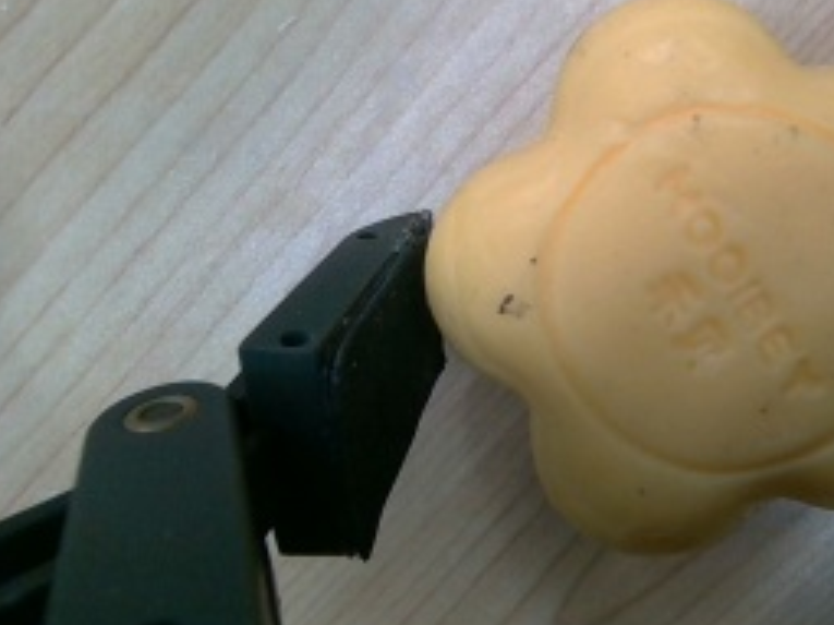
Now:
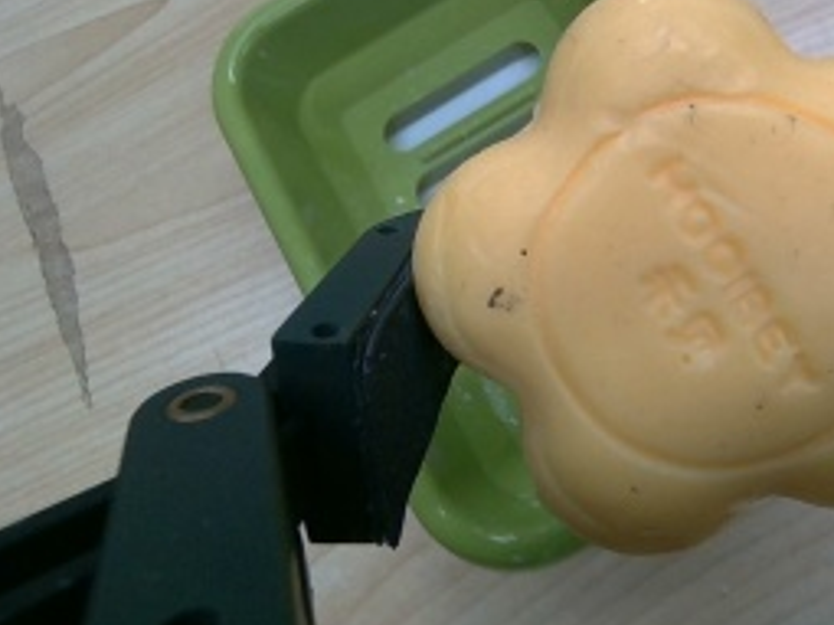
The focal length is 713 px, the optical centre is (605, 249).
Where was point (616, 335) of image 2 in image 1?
moved
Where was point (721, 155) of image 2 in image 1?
moved
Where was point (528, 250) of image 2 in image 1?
moved
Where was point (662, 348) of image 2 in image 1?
moved
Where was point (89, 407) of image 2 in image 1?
out of view
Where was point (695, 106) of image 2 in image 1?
moved
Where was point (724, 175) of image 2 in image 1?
moved
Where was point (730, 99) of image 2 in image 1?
moved
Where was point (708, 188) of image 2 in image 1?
moved
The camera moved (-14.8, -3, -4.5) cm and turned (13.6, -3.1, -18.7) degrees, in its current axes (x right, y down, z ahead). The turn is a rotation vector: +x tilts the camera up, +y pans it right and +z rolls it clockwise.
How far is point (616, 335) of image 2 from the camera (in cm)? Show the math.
Same point in image 1: it moved, so can't triangulate
Depth by eye ≈ 6.1 cm
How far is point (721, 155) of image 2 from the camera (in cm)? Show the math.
Same point in image 1: it moved, so can't triangulate
Depth by eye ≈ 6.0 cm
